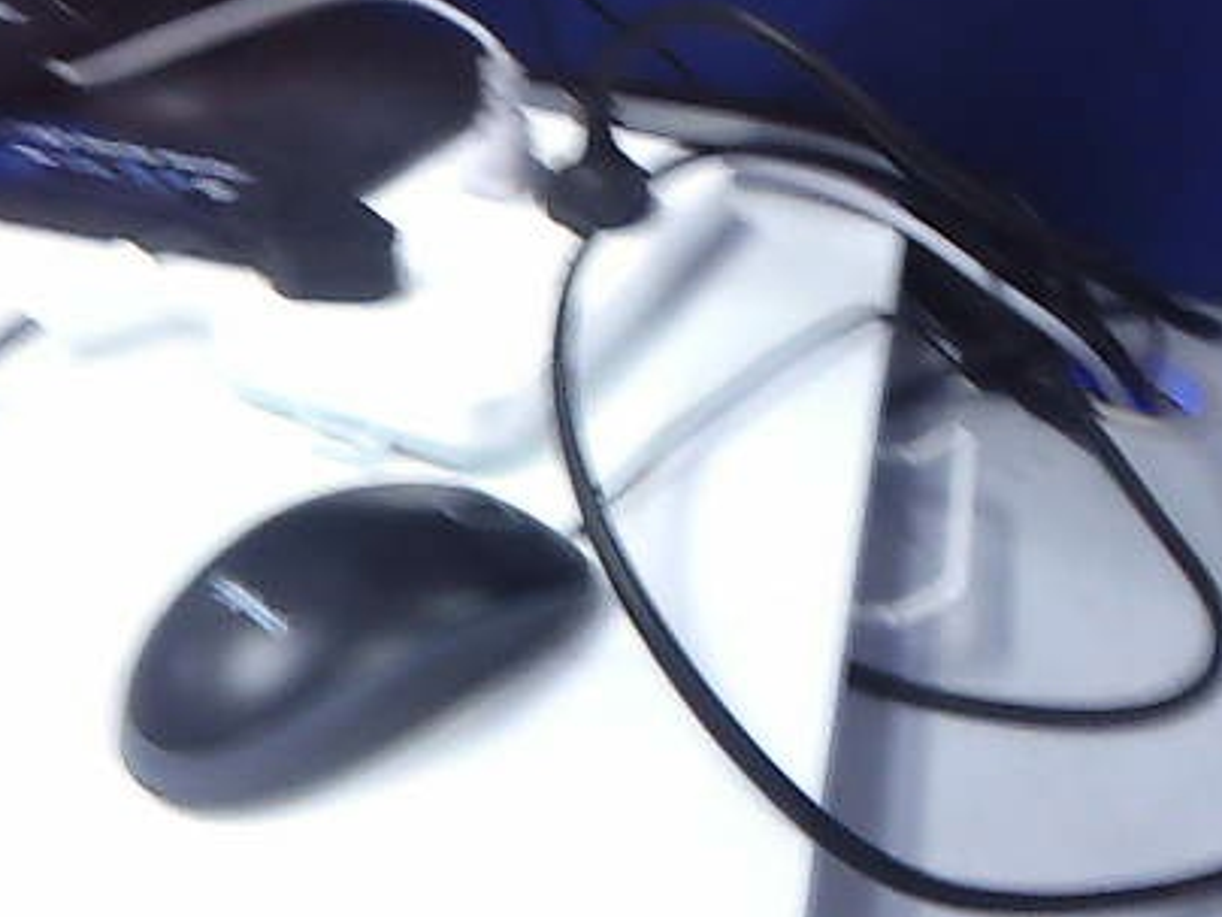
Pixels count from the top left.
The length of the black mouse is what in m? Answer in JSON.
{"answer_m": 0.10}
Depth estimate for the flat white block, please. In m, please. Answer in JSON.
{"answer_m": 0.39}
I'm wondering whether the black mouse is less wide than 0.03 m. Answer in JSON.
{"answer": false}
